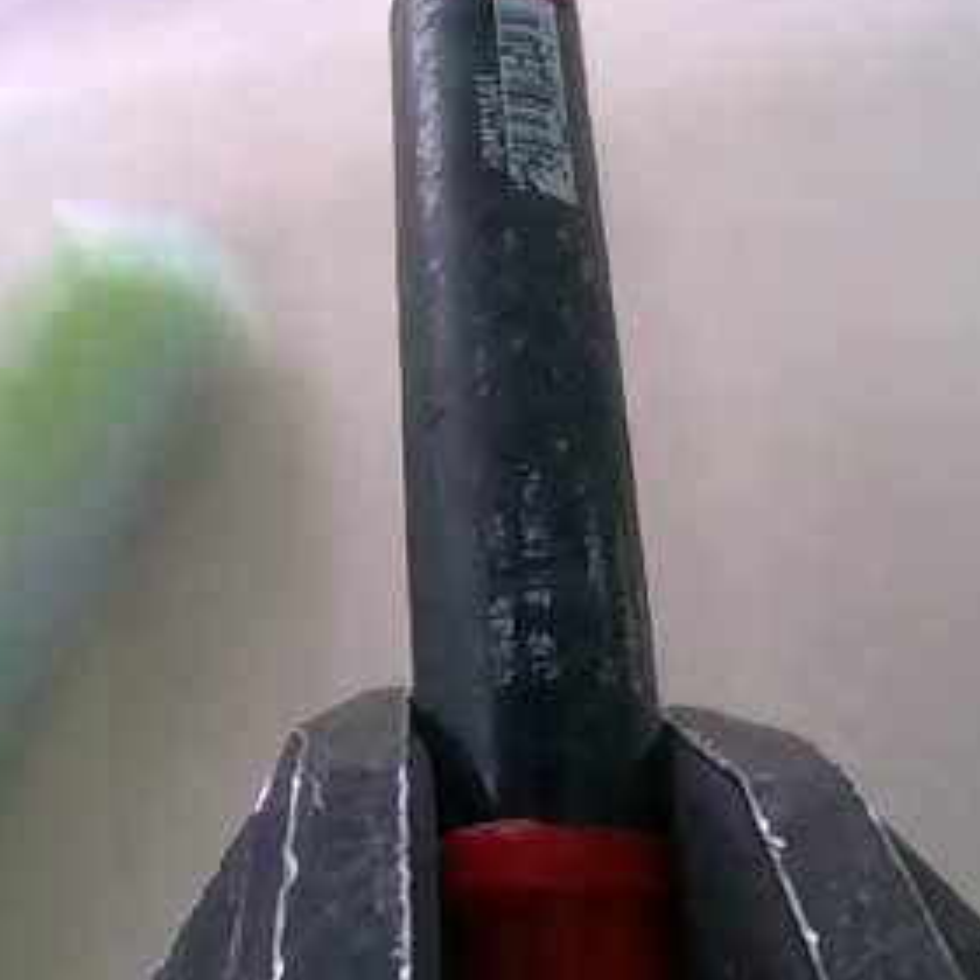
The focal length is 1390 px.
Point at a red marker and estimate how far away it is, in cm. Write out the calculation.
Position in the image: (530, 449)
Endpoints: (415, 677), (648, 653)
Span in pixels = √((648 - 415)² + (677 - 653)²) = 234 px
Real span ≈ 1.6 cm
Distance = focal length · real span / span in pixels = 1390 · 1.6 / 234 = 9.5 cm
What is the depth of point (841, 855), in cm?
7.2
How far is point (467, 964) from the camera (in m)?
0.08
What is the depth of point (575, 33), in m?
0.13
